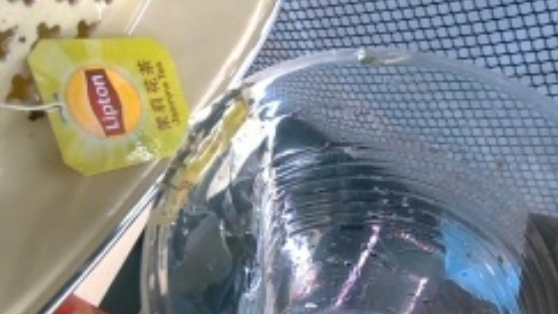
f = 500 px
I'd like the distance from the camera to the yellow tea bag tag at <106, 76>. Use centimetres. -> 11.2
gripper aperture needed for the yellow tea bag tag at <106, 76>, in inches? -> 1.2
